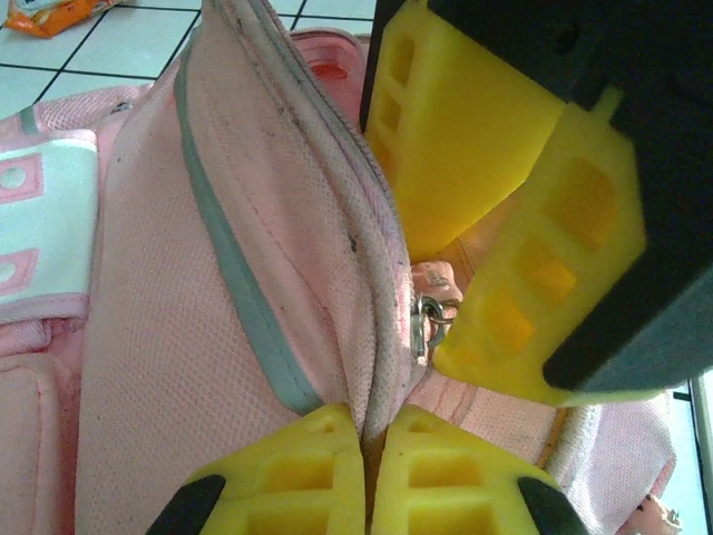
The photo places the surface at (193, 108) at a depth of 13 cm.
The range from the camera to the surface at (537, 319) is 7 cm.
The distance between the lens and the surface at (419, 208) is 11 cm.
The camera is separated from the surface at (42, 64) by 41 cm.
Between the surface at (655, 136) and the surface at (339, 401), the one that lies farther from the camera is the surface at (339, 401).
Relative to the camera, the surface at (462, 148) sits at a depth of 10 cm.
